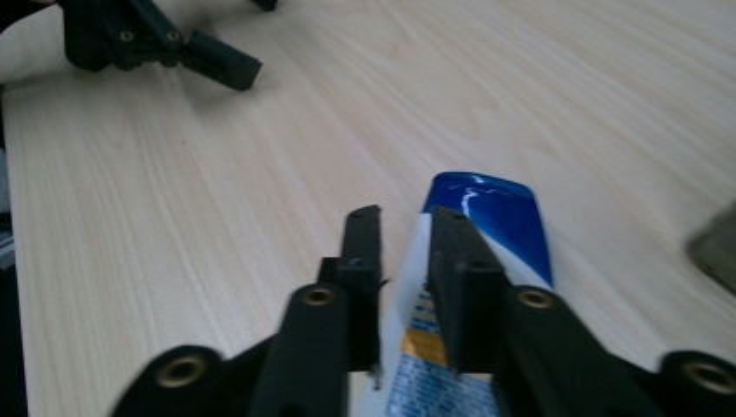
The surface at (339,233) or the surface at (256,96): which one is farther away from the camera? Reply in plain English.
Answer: Between the surface at (339,233) and the surface at (256,96), the object deeper in the scene is the surface at (256,96).
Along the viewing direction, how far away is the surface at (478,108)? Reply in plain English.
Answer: The range from the camera to the surface at (478,108) is 20.3 centimetres.
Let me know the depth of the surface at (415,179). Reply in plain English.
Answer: From the look of it, the surface at (415,179) is 18.7 centimetres from the camera.
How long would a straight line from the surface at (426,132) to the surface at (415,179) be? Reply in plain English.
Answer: The straight-line distance between the surface at (426,132) and the surface at (415,179) is 3.0 centimetres.
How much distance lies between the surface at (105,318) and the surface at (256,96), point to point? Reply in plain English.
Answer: The surface at (256,96) lies at a distance from the surface at (105,318) of about 14.6 centimetres.
